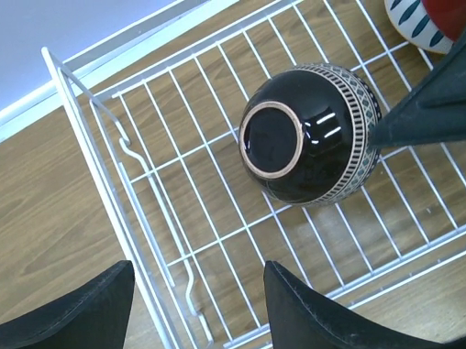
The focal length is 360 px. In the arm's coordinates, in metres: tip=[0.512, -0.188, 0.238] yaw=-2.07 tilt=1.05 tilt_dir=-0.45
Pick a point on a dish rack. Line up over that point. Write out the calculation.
Dish rack: at (198, 256)
Where the gripper would land: (227, 279)
Error right in the picture ≈ -0.028 m
Error up in the picture ≈ 0.025 m
Picture right, in the arm's axes = (cos(yaw), sin(yaw)) = (cos(-2.07), sin(-2.07)) = (-0.479, -0.878)
Picture up, in the arm's axes = (-sin(yaw), cos(yaw)) = (0.878, -0.479)
Move = error right × picture right + error up × picture up = -0.028 × (-0.479, -0.878) + 0.025 × (0.878, -0.479) = (0.035, 0.013) m
Target = tip + move = (0.512, -0.188) + (0.035, 0.013) = (0.547, -0.175) m
Length of the move = √(0.035² + 0.013²) = 0.037 m
Lined up before moving (within 0.02 m)? 0.037 ≥ 0.02, so no
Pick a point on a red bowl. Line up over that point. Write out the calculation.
Red bowl: at (453, 17)
Where the gripper would land: (227, 279)
Error right in the picture ≈ 0.187 m
Error up in the picture ≈ 0.200 m
Picture right, in the arm's axes = (cos(yaw), sin(yaw)) = (cos(-2.07), sin(-2.07)) = (-0.479, -0.878)
Picture up, in the arm's axes = (-sin(yaw), cos(yaw)) = (0.878, -0.479)
Move = error right × picture right + error up × picture up = 0.187 × (-0.479, -0.878) + 0.200 × (0.878, -0.479) = (0.086, -0.260) m
Target = tip + move = (0.512, -0.188) + (0.086, -0.260) = (0.598, -0.448) m
Length of the move = √(0.086² + (-0.260)²) = 0.274 m
Lined up before moving (within 0.02 m)? 0.274 ≥ 0.02, so no
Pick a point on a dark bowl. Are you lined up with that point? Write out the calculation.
Dark bowl: at (308, 119)
Where the gripper would land: (227, 279)
Error right in the picture ≈ 0.062 m
Error up in the picture ≈ 0.099 m
Picture right, in the arm's axes = (cos(yaw), sin(yaw)) = (cos(-2.07), sin(-2.07)) = (-0.479, -0.878)
Picture up, in the arm's axes = (-sin(yaw), cos(yaw)) = (0.878, -0.479)
Move = error right × picture right + error up × picture up = 0.062 × (-0.479, -0.878) + 0.099 × (0.878, -0.479) = (0.057, -0.102) m
Target = tip + move = (0.512, -0.188) + (0.057, -0.102) = (0.569, -0.290) m
Length of the move = √(0.057² + (-0.102)²) = 0.117 m
Lined up (within 0.02 m)? 0.117 ≥ 0.02, so no
